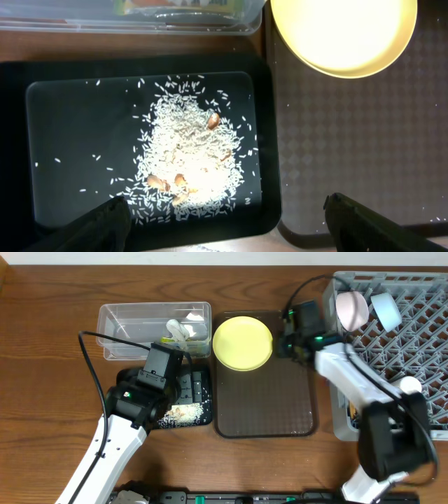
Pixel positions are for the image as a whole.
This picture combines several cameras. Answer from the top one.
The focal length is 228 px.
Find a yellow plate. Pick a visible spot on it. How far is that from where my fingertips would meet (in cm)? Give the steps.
Where the fingertips would meet: pixel (223, 207), depth ≈ 9.5 cm
Yellow plate: pixel (343, 35), depth ≈ 28.2 cm
Forward = object depth − fingertip depth = 28.2 − 9.5 = 18.7 cm
Right of the fingertips ≈ 14.8 cm
Down from the fingertips ≈ -14.8 cm
Total distance = √(forward² + right² + down²) = √(18.7² + 14.8² + (-14.8)²) = 28.1 cm
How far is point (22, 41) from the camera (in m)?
0.239
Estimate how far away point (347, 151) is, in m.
0.281
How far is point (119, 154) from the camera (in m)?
0.248
